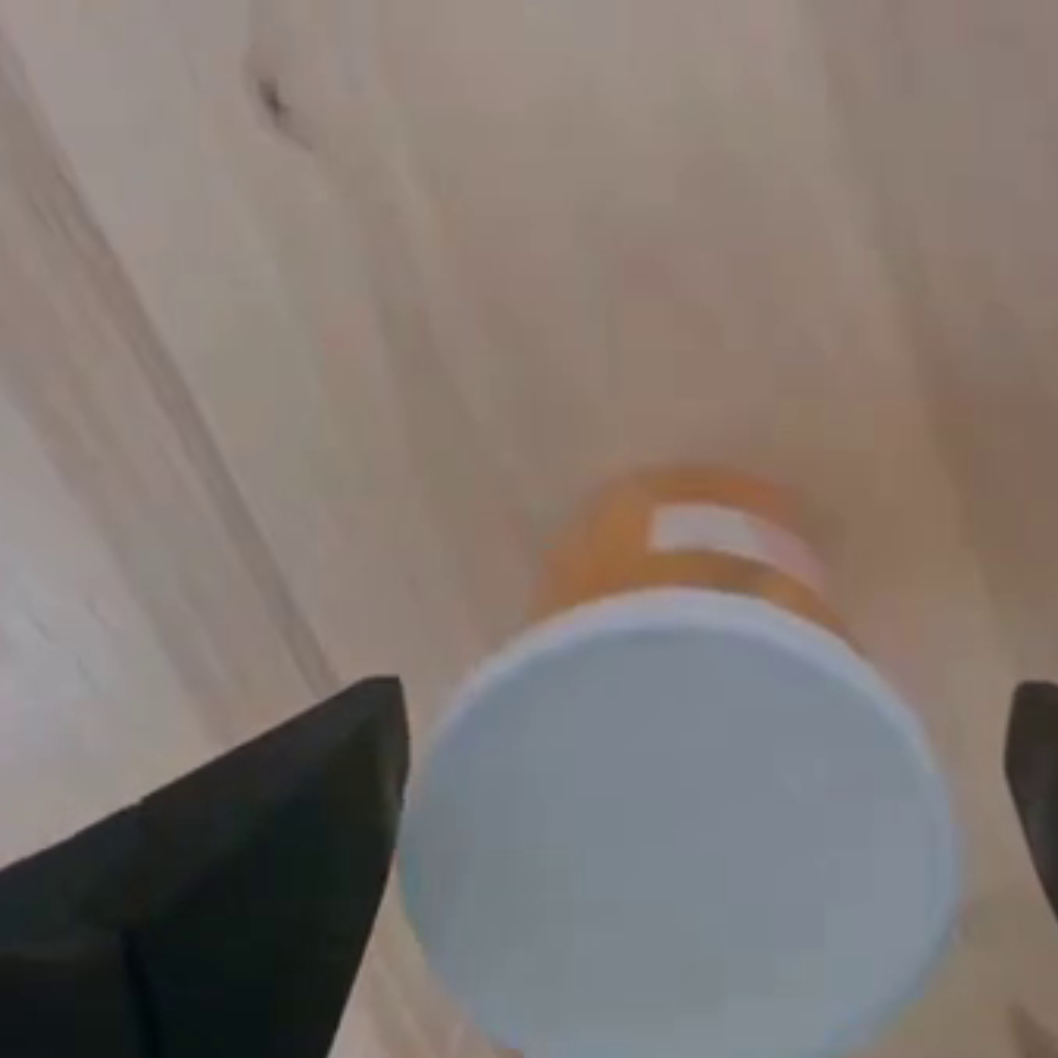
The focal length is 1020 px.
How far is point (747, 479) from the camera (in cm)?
12.9
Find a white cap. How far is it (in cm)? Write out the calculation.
Position in the image: (628, 722)
Endpoints: (401, 842), (956, 842)
Span in the image = 956 - 401 = 555 px
Physical span: about 3.8 cm
Distance = focal length * physical span / span in the image = 1020 * 3.8 / 555 = 7.0 cm
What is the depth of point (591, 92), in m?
0.12
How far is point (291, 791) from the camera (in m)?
0.07
